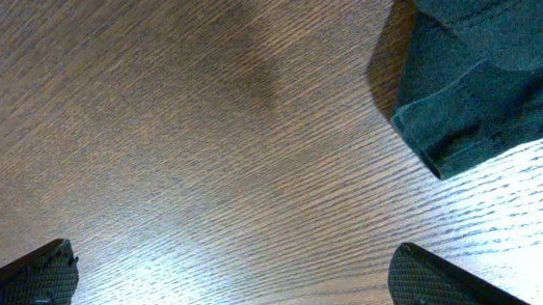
Up or down, in the image from the gripper's camera, to point the fingers at the dark garment near (x=483, y=92)?
Answer:
Up
how much do we shift the wrist sideways to center the fingers on the dark garment near (x=483, y=92)
Roughly is fine.
Answer:
91 millimetres to the right
Would the gripper still be short of the dark garment near (x=483, y=92) after advancing 30 millimetres in the direction it points? Reply YES or NO.
Answer:
YES
